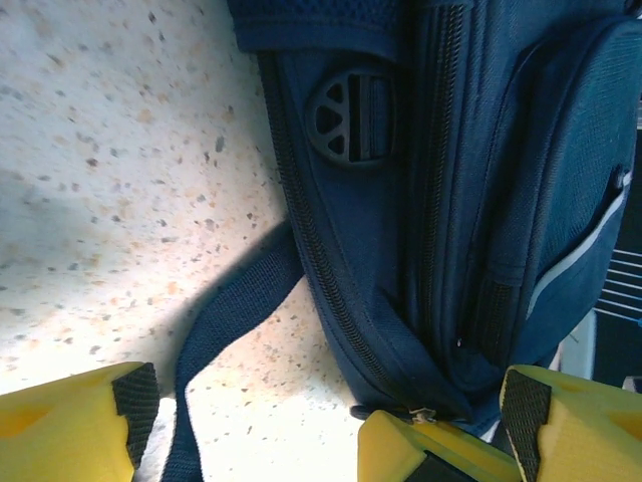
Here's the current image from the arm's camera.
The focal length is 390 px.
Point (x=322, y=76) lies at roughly 12 cm from the camera.
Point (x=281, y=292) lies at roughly 16 cm from the camera.
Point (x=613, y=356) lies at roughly 65 cm from the camera.
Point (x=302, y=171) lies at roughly 13 cm from the camera.
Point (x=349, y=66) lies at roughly 12 cm from the camera.
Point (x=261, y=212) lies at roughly 15 cm from the camera.
